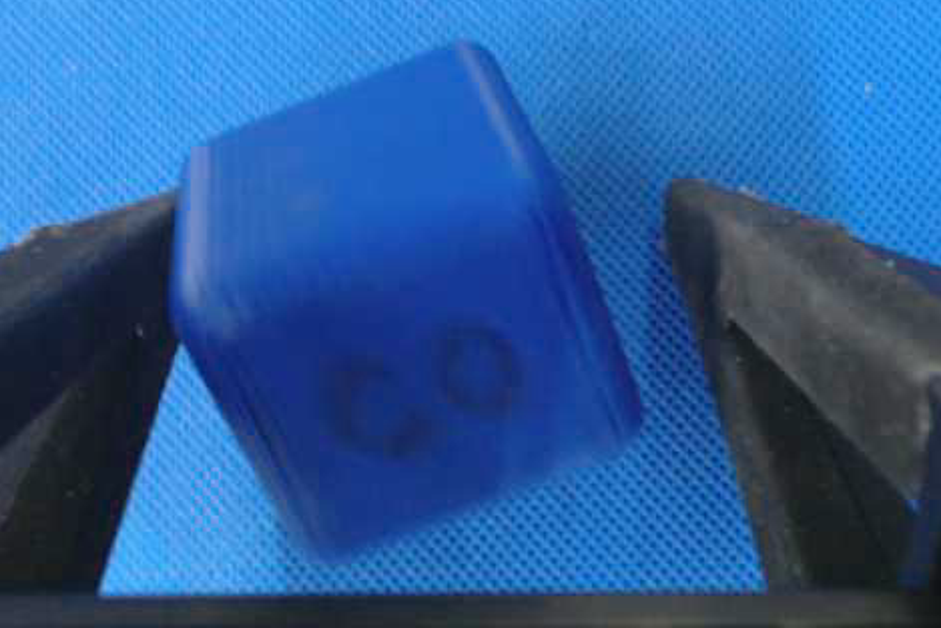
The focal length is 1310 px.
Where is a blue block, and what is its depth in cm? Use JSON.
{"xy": [392, 318], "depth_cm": 12.2}
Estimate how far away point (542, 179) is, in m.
0.124
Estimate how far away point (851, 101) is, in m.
0.179
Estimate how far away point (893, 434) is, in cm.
9.9
